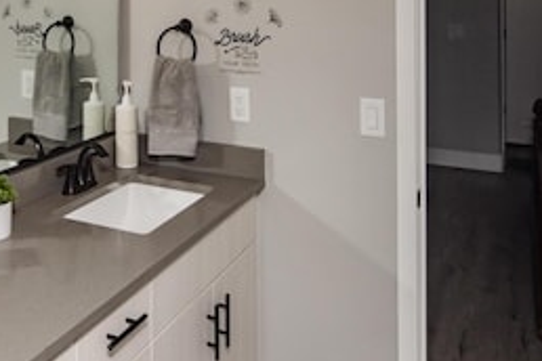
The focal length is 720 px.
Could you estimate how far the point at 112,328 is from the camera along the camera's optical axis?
1491 mm

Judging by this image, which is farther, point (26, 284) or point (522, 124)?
point (522, 124)

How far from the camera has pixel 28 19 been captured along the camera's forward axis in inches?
79.9

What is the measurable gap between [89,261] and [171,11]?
1074 millimetres

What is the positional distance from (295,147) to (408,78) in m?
0.41

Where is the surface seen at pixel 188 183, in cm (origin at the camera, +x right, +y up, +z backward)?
(-26, -1, -227)

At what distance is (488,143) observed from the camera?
21.6 ft

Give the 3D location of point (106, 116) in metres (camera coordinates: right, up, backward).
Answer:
(-0.56, 0.21, -2.39)

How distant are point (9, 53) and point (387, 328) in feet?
4.56

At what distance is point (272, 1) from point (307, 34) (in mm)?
157

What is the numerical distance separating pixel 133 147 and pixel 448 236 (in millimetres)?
2967

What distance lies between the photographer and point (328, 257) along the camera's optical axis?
2.35 metres

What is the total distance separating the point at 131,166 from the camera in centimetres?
237

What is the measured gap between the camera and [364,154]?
7.37 ft

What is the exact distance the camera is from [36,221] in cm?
187

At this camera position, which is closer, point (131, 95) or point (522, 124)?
point (131, 95)

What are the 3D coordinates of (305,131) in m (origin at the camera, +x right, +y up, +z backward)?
(0.10, 0.16, -2.30)

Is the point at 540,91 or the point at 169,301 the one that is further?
the point at 540,91

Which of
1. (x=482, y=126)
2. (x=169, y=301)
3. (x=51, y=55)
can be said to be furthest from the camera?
(x=482, y=126)

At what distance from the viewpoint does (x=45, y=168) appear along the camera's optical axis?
2.07m

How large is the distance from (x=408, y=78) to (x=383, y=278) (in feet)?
1.98

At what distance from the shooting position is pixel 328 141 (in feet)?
7.48

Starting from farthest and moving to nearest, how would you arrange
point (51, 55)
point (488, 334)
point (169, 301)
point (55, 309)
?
point (488, 334)
point (51, 55)
point (169, 301)
point (55, 309)
